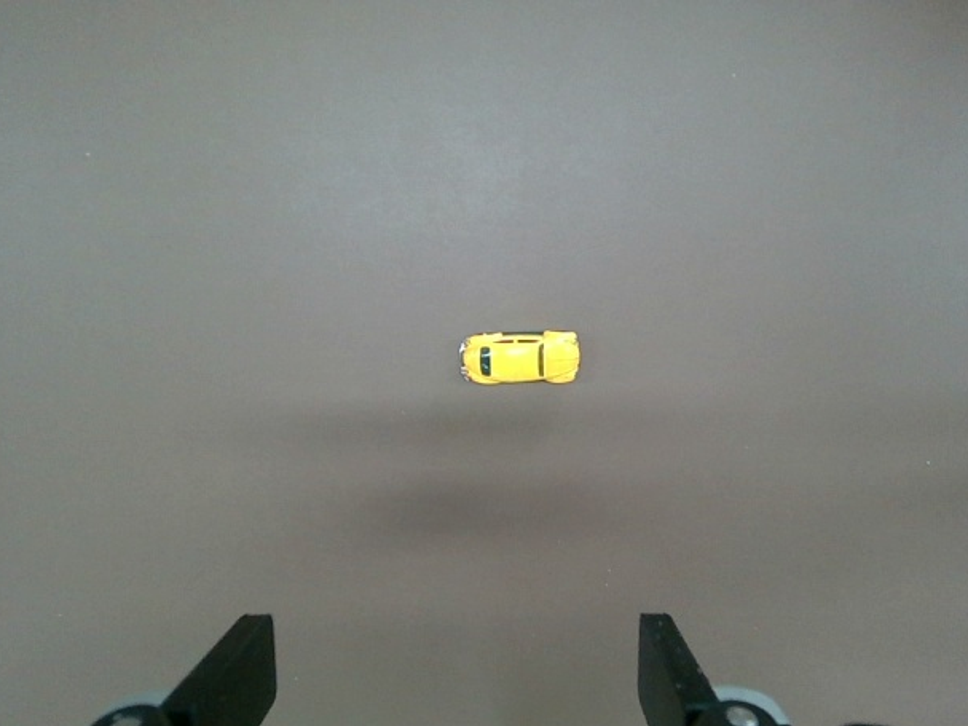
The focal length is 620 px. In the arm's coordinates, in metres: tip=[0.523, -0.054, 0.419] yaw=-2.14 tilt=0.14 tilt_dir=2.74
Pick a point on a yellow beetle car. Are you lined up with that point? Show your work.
Yellow beetle car: pixel (544, 355)
Going straight down, the gripper lands at: (475, 360)
Error right in the picture ≈ 0.062 m
Error up in the picture ≈ 0.004 m
Picture right, in the arm's axes = (cos(yaw), sin(yaw)) = (cos(-2.14), sin(-2.14)) = (-0.539, -0.842)
Picture up, in the arm's axes = (-sin(yaw), cos(yaw)) = (0.842, -0.539)
Move = error right × picture right + error up × picture up = 0.062 × (-0.539, -0.842) + 0.004 × (0.842, -0.539) = (-0.030, -0.054) m
Goal = tip + move = (0.523, -0.054) + (-0.030, -0.054) = (0.493, -0.108) m
Distance to move = √((-0.030)² + (-0.054)²) = 0.062 m
Lined up (within 0.02 m)? 0.062 ≥ 0.02, so no
